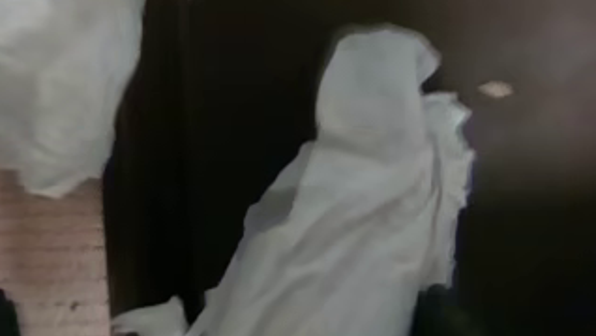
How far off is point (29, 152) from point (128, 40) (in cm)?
2.5

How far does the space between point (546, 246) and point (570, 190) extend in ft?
0.040

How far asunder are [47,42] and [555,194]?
0.101 m

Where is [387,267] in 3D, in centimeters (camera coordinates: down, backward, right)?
(1.4, -9.5, 1.3)

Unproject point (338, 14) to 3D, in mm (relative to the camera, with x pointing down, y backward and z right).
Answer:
(-29, -116, 7)

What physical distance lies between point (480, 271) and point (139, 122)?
7.5cm

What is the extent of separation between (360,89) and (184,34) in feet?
0.118

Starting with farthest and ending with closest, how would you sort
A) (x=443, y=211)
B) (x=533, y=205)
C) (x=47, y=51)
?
(x=533, y=205) > (x=443, y=211) > (x=47, y=51)

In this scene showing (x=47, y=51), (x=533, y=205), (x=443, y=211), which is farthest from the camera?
(x=533, y=205)

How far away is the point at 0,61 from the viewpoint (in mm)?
82

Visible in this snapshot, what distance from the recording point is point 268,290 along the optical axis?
0.092 metres

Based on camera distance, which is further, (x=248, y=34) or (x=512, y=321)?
(x=512, y=321)

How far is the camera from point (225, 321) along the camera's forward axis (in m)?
0.092

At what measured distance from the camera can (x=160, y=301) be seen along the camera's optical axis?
124 mm

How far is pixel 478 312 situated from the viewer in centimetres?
13.4

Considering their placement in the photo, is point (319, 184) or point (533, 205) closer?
point (319, 184)

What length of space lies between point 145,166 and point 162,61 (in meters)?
0.021

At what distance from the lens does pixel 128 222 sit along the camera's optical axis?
11.9 cm

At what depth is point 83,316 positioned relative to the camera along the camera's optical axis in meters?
0.122

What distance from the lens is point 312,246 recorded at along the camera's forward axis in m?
0.093

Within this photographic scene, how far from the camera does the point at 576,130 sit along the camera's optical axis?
12.8cm

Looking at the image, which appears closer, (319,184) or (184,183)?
(319,184)

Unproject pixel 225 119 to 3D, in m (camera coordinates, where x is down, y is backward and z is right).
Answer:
(-0.010, -0.117, -0.014)
